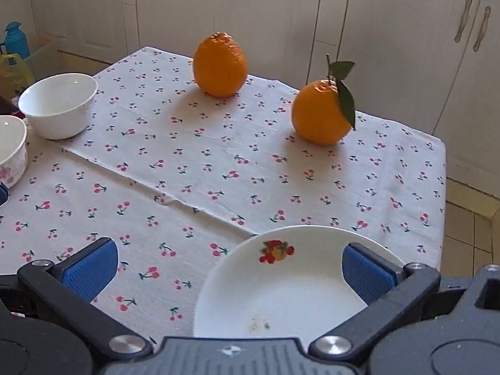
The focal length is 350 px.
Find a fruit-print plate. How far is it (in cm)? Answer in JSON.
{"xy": [280, 284], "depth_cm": 28.3}
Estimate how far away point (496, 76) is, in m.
0.787
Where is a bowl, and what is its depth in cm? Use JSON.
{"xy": [64, 113], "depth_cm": 37.9}
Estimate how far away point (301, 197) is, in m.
0.374
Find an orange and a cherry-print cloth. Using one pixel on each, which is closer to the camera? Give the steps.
Orange: at (220, 68), depth ≈ 47.4 cm
Cherry-print cloth: at (173, 172), depth ≈ 39.2 cm
Comparison: 39.2 < 47.4
Closer: cherry-print cloth
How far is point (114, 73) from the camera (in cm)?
56.5
